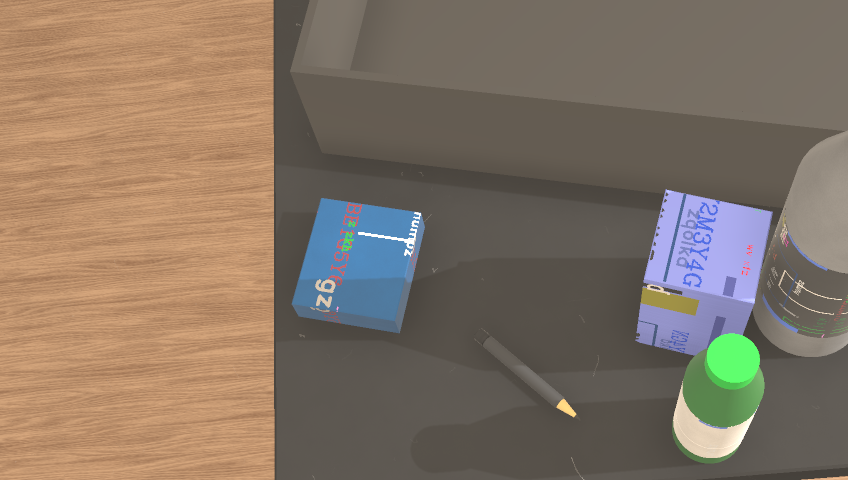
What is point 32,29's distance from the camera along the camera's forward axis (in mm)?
2001

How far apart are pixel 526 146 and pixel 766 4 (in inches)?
9.76

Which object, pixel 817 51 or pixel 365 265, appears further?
pixel 817 51

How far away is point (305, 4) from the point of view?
40.22 inches

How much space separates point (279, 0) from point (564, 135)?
30.9 centimetres

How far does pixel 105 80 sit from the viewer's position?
1941 millimetres

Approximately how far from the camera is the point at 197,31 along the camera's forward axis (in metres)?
1.961

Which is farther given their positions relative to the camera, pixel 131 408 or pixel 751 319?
pixel 131 408

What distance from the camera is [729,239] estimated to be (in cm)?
76.1

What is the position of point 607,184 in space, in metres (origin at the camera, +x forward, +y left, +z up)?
(0.914, -0.140, 0.042)

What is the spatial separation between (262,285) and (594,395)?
97.5 centimetres

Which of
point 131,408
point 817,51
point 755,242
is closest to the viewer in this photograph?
point 755,242

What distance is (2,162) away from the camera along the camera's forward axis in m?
1.898

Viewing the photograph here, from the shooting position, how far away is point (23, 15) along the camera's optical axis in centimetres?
201.6

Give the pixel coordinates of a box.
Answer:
(701,272)

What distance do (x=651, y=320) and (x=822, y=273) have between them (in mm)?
133

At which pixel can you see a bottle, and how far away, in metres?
(718, 399), 0.714 metres

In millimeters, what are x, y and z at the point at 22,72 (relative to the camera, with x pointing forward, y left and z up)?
(1967, 658, 275)

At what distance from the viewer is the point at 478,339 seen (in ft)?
2.854
